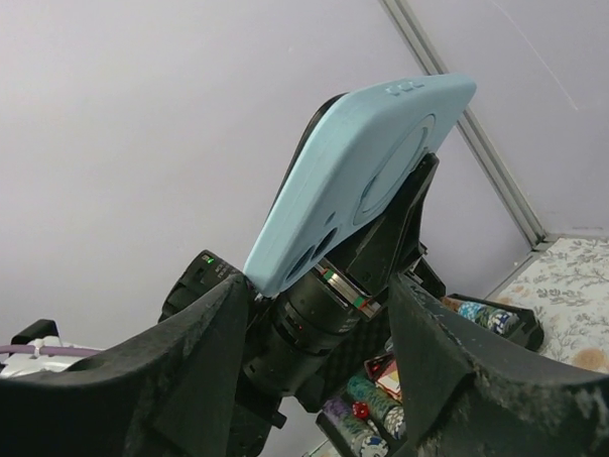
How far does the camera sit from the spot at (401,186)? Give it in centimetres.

22.3 cm.

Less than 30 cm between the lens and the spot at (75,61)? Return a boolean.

False

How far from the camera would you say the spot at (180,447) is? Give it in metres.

0.083 m.

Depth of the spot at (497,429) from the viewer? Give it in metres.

0.058 m.

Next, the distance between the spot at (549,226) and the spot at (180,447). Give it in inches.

37.1 in.

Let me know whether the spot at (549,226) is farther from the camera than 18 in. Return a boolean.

True

